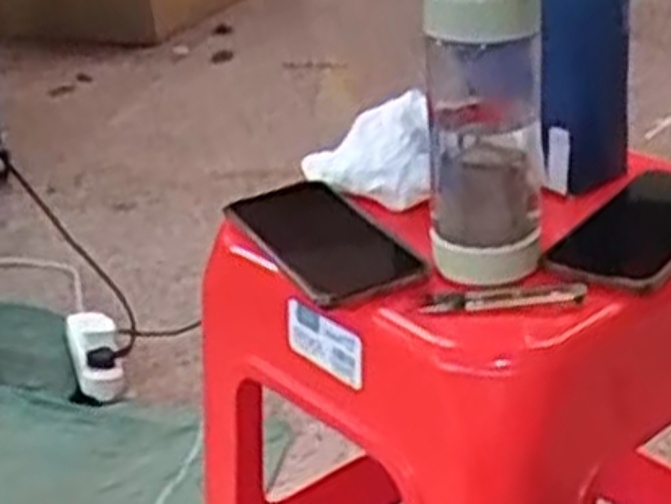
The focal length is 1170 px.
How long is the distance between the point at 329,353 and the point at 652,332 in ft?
0.633

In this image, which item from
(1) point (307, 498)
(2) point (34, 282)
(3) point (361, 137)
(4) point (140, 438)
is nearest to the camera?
(3) point (361, 137)

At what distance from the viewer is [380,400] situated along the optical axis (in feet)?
2.255

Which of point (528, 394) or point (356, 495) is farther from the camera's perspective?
point (356, 495)

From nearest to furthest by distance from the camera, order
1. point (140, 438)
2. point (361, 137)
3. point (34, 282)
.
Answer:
1. point (361, 137)
2. point (140, 438)
3. point (34, 282)

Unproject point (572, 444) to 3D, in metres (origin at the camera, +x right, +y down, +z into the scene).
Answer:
(0.136, 0.110, 0.658)

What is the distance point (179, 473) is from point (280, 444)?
0.395 feet

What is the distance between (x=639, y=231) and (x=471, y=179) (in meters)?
0.155

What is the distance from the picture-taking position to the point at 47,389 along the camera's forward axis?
4.790ft

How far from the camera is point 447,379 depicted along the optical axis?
651 millimetres

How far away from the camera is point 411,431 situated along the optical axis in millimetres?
677

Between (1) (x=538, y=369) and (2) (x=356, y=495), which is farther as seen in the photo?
(2) (x=356, y=495)

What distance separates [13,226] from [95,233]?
13.3 cm

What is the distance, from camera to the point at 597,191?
79.7 centimetres

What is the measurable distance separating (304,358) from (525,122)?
8.03 inches

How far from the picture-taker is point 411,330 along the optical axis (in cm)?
65.1

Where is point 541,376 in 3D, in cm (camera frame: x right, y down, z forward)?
(11.5, 6.9, 64.4)

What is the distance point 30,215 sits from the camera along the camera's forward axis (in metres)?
2.070

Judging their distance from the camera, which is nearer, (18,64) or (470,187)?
(470,187)

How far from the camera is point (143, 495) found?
1325 millimetres

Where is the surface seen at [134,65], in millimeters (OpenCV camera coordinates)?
(-455, -422, 2696)

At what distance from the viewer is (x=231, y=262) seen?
79.5 cm

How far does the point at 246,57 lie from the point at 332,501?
1890 millimetres
